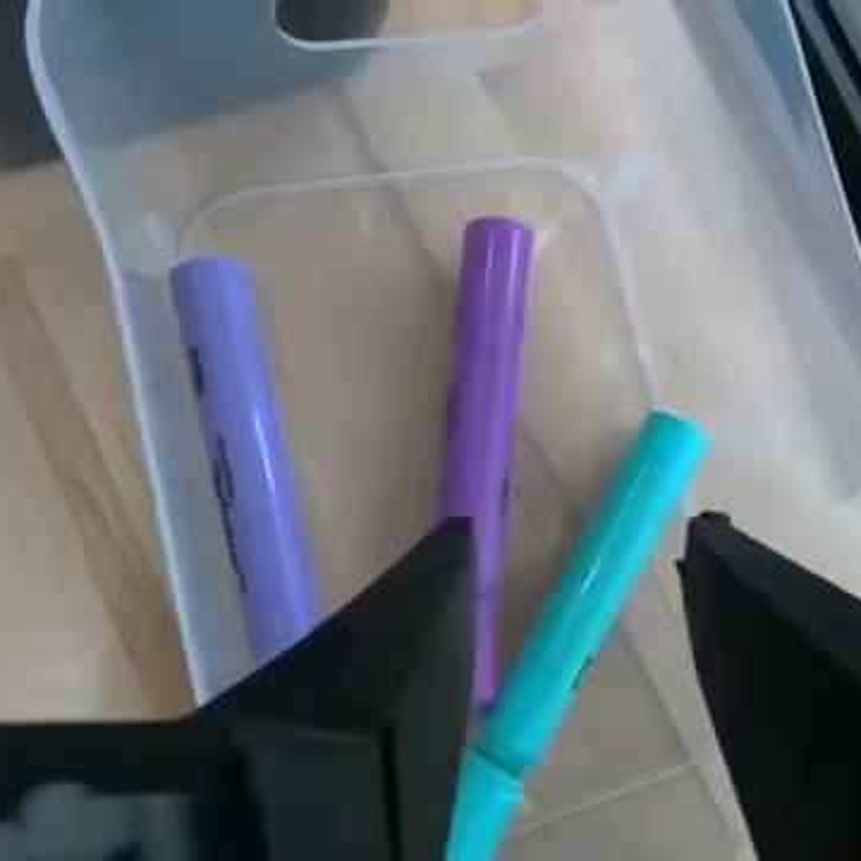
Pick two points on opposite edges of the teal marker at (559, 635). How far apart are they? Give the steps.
Physical size ≈ 1.6 cm
Edges: (536, 623), (593, 654)
Size in the image = √((593 − 536)² + (654 − 623)²) = 65 px
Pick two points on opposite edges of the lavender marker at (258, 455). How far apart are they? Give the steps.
Physical size ≈ 1.8 cm
Edges: (212, 466), (289, 449)
Size in the image = √((289 − 212)² + (466 − 449)²) = 79 px
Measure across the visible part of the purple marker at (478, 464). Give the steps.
Physical size ≈ 1.8 cm
Edges: (442, 461), (511, 467)
Size in the image = √((511 − 442)² + (467 − 461)²) = 69 px
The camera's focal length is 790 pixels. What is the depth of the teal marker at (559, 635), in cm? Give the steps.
Distance = focal length × physical size / size in the image = 790 × 1.6 / 65 = 19.4 cm
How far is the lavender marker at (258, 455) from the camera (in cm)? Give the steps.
Distance = focal length × physical size / size in the image = 790 × 1.8 / 79 = 18.0 cm
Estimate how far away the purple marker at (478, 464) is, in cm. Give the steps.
Distance = focal length × physical size / size in the image = 790 × 1.8 / 69 = 20.6 cm
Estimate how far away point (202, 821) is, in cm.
3.7
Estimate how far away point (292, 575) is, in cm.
18.1
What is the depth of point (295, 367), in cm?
20.2
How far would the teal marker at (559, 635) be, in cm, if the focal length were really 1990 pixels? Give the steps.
Distance = focal length × physical size / size in the image = 1990 × 1.6 / 65 = 49.0 cm
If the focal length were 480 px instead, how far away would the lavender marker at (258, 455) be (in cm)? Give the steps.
Distance = focal length × physical size / size in the image = 480 × 1.8 / 79 = 10.9 cm
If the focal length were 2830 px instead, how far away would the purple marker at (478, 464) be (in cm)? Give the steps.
Distance = focal length × physical size / size in the image = 2830 × 1.8 / 69 = 73.8 cm
